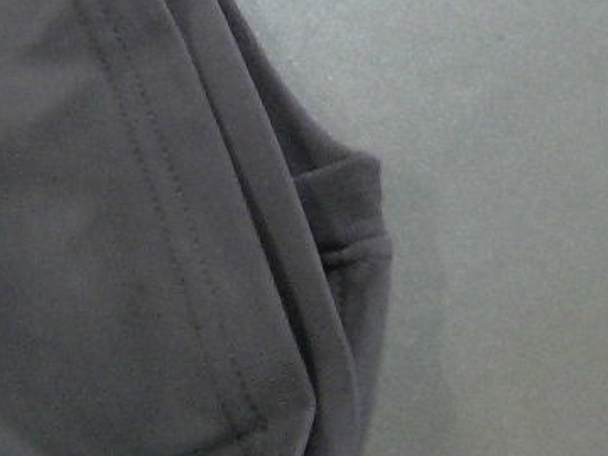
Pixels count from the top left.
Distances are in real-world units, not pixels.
dist point column 542, row 267 to point column 314, row 105	6.3 centimeters.
point column 566, row 293 depth estimate	17.7 centimeters.
depth of point column 276, row 83	18.6 centimeters.
Distance (point column 566, row 293, point column 252, row 336)	6.9 centimeters.
Euclidean point column 12, row 75–point column 242, row 135	6.0 centimeters.
depth of point column 314, row 105	18.8 centimeters.
point column 252, row 336 camera distance	16.5 centimeters.
